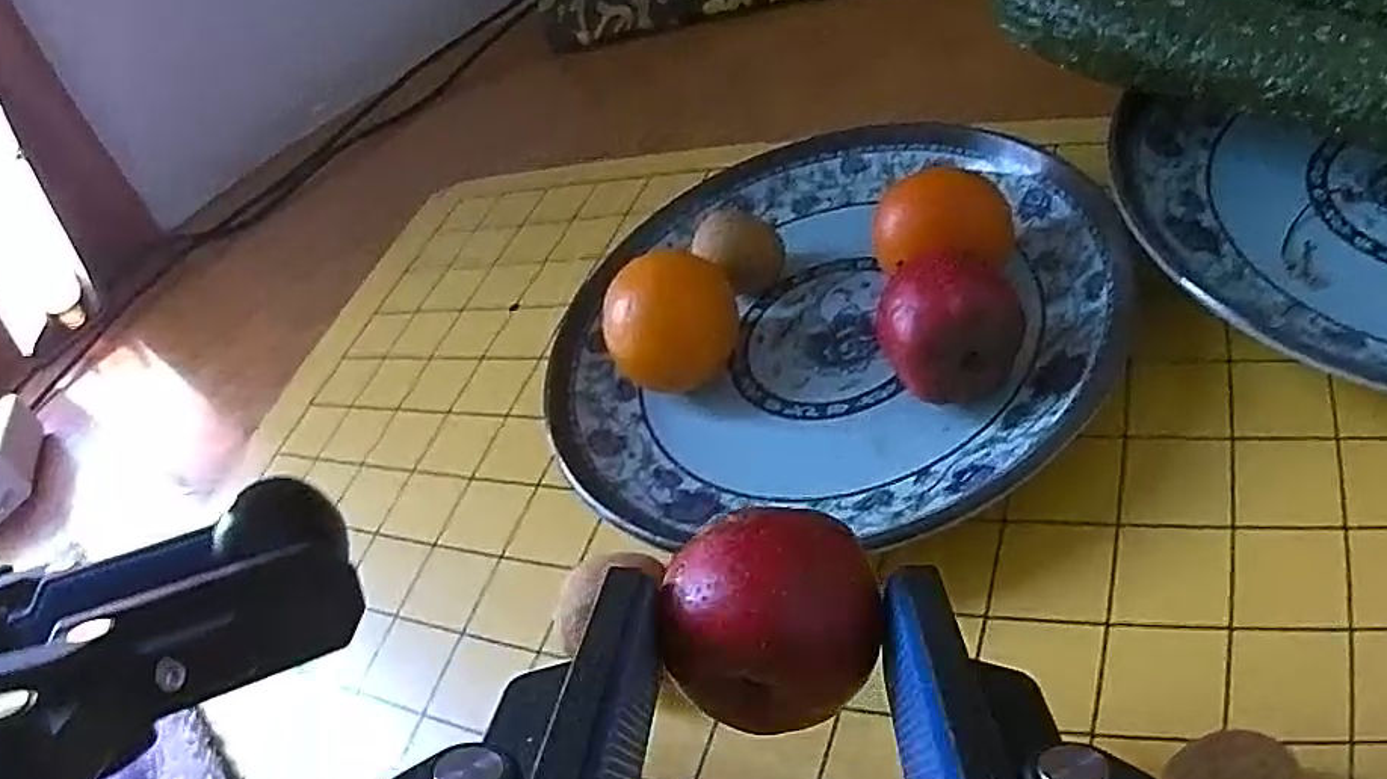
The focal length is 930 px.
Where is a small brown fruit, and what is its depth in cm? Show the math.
Position in the image: (736, 246)
Endpoints: (706, 216), (777, 279)
Span in the image = √((777 − 706)² + (279 − 216)²) = 95 px
True span ≈ 2.5 cm
Distance from the camera = focal length × true span ÷ span in the image = 930 × 2.5 ÷ 95 = 24.5 cm
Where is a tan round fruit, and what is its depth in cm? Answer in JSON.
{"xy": [1229, 769], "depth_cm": 11.6}
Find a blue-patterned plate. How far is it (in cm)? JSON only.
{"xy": [1052, 385], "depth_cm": 19.6}
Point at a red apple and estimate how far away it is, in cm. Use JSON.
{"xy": [775, 615], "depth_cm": 11.0}
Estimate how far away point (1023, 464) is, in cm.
17.2
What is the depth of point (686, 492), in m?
0.21
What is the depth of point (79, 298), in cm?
45.0
